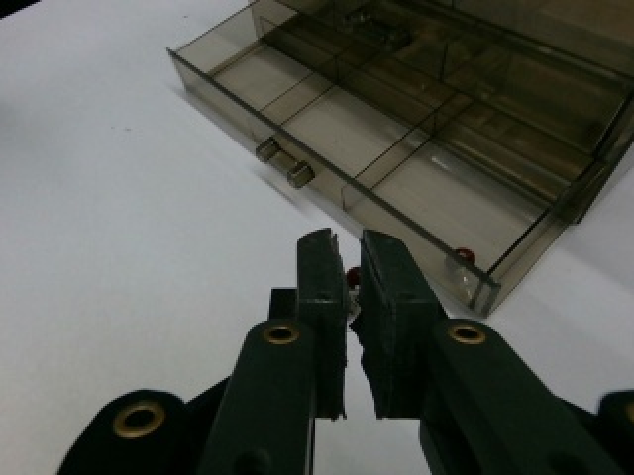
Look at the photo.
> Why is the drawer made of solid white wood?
It isn't; the drawer is see-through and smoky brown, like tinted plastic.
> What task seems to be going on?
Putting small items in a drawer
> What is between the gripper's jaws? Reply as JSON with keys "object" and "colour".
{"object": "small partly hidden item", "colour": "dark red and whitish"}
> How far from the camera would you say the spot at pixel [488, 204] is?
The camera is 204 mm from the spot at pixel [488, 204].
